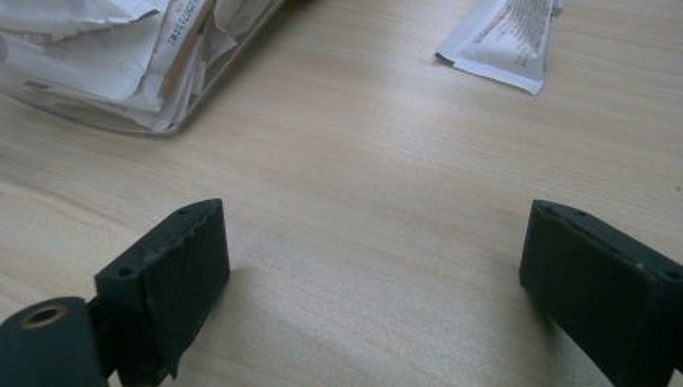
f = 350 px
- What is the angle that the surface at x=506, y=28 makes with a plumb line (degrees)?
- 64°
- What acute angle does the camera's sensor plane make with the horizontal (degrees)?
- 36°
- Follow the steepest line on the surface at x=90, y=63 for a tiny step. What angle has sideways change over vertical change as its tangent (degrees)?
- 30°
